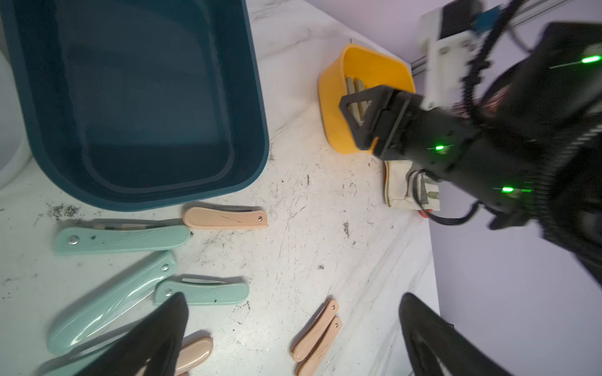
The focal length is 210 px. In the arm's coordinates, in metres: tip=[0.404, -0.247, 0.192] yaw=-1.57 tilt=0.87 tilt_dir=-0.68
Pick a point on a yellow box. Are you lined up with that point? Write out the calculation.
Yellow box: pixel (360, 63)
Where the gripper would land, going straight down: (202, 257)
Gap right in the picture ≈ 0.244 m
Gap up in the picture ≈ 0.304 m
Picture right, in the arm's axes = (cos(yaw), sin(yaw)) = (cos(-1.57), sin(-1.57)) = (0.001, -1.000)
Picture up, in the arm's axes = (-sin(yaw), cos(yaw)) = (1.000, 0.001)
Move = gap right · picture right + gap up · picture up = 0.244 · (0.001, -1.000) + 0.304 · (1.000, 0.001) = (0.304, -0.244) m
Target = tip + move = (0.404, -0.247) + (0.304, -0.244) = (0.708, -0.491) m
Distance to move = √(0.304² + (-0.244)²) = 0.390 m
Lined up (within 0.02 m)? 0.390 ≥ 0.02, so no
